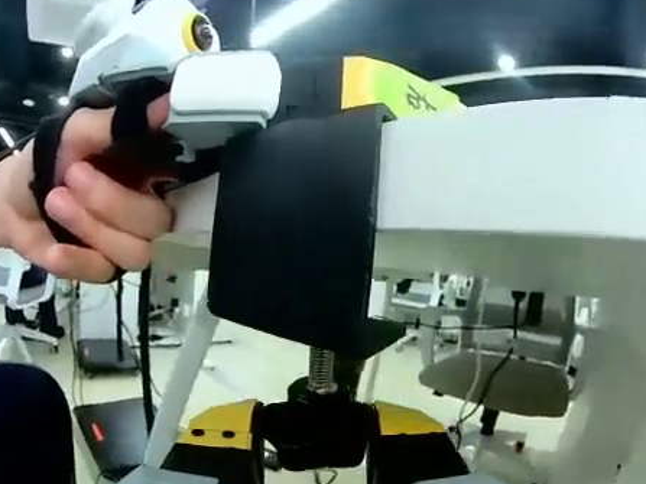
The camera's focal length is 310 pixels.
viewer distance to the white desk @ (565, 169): 0.037 metres
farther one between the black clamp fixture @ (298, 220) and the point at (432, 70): The point at (432, 70)
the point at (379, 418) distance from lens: 0.084 metres
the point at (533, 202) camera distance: 0.041 metres
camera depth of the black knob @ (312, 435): 0.086 metres
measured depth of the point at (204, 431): 0.074 metres
